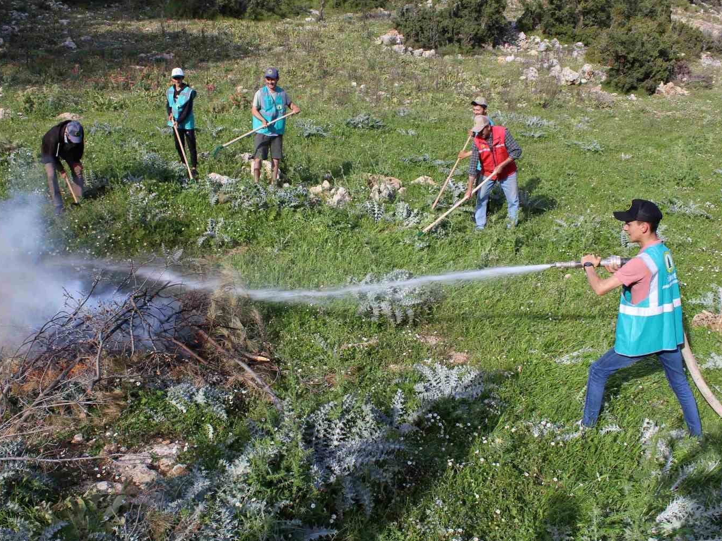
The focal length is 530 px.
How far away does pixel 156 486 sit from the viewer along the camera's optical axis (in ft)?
12.2

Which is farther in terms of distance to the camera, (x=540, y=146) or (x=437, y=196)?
(x=540, y=146)

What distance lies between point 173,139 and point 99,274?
554 centimetres

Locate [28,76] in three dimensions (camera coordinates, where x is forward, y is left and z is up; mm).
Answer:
(15213, 9577, 5600)

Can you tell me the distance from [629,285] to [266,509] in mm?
3087

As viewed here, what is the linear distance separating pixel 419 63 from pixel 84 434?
1926 centimetres

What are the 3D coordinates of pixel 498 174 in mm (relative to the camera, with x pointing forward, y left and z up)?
(7660, -1989, 1394)

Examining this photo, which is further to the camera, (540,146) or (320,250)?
(540,146)

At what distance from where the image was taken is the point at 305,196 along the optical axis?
324 inches

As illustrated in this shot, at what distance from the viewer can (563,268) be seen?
7.24 m

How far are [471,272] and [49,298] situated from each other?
4.97 m

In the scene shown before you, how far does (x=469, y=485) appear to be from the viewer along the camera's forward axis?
4.05 metres

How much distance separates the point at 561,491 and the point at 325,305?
3.07 m

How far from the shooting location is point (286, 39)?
22.1 meters

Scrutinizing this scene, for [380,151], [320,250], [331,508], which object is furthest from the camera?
[380,151]

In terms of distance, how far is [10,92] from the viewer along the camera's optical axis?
1399 centimetres

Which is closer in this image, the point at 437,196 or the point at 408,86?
the point at 437,196

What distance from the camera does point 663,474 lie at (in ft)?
13.1

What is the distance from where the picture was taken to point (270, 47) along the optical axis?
2100 cm

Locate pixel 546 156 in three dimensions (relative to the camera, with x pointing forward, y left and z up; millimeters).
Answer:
(12165, -4265, 2620)

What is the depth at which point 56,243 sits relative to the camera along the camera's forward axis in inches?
280

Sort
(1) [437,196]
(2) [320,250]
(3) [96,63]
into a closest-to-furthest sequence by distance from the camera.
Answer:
(2) [320,250] < (1) [437,196] < (3) [96,63]

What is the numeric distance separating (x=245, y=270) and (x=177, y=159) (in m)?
4.10
